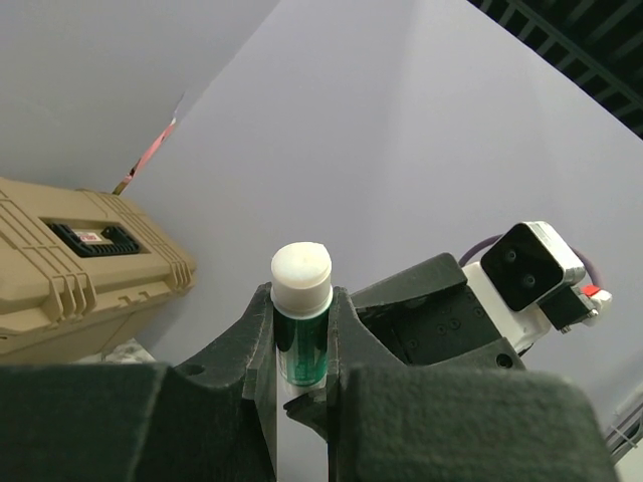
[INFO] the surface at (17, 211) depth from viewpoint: 47.0 centimetres
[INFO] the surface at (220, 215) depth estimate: 82.0 centimetres
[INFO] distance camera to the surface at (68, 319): 43.9 centimetres
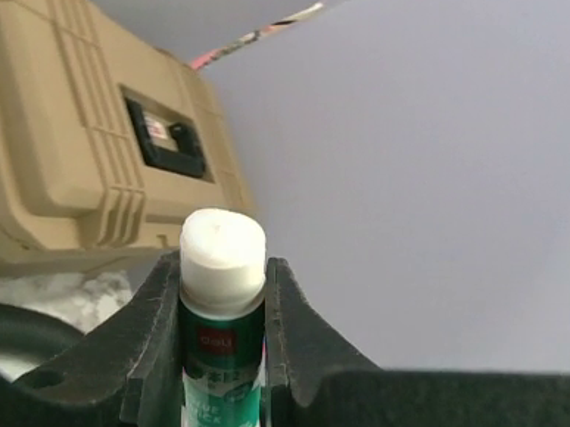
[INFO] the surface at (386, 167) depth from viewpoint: 76.7 centimetres
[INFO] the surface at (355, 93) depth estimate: 78.8 centimetres
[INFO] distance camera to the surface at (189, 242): 11.6 centimetres
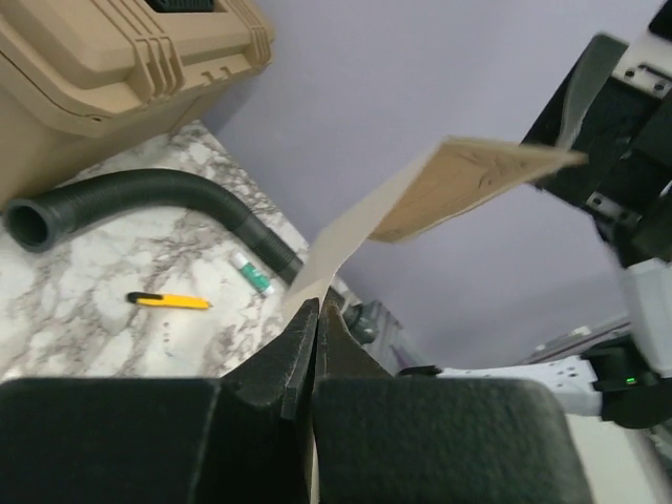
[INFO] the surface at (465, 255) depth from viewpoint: 79.1 centimetres
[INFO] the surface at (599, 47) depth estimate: 26.7 centimetres
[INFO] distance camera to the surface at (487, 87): 64.7 centimetres
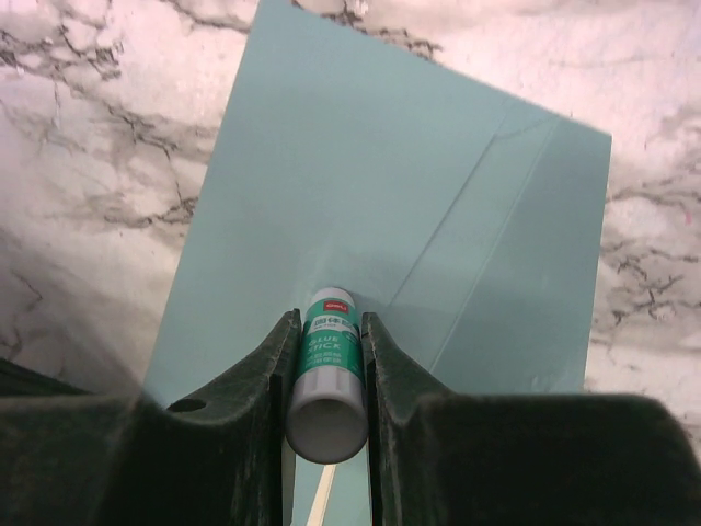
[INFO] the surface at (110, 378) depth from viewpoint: 19.3 centimetres
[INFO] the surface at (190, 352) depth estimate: 18.4 centimetres
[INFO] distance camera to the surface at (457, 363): 16.8 centimetres
